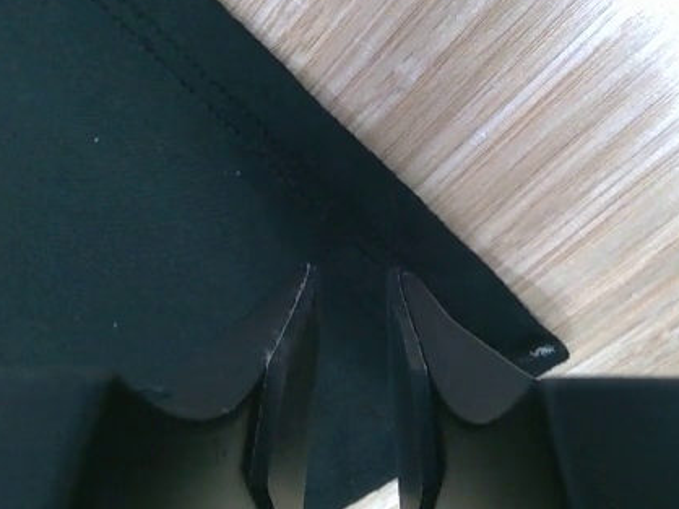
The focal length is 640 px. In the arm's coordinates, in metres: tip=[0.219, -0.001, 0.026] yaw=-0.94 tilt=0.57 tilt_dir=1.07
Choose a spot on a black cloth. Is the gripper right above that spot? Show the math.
Black cloth: pixel (86, 173)
Spot straight below the gripper: (368, 255)
Offset right in the picture ~ -0.080 m
Offset up in the picture ~ 0.016 m
Picture right, in the arm's axes = (cos(yaw), sin(yaw)) = (cos(-0.94), sin(-0.94)) = (0.590, -0.808)
Picture up, in the arm's axes = (-sin(yaw), cos(yaw)) = (0.808, 0.590)
Move = offset right * picture right + offset up * picture up = -0.080 * (0.590, -0.808) + 0.016 * (0.808, 0.590) = (-0.034, 0.074) m
Goal = tip + move = (0.219, -0.001) + (-0.034, 0.074) = (0.185, 0.073) m
Distance to move = sqrt((-0.034)**2 + 0.074**2) = 0.081 m
Lined up (within 0.02 m)? 0.081 >= 0.02, so no
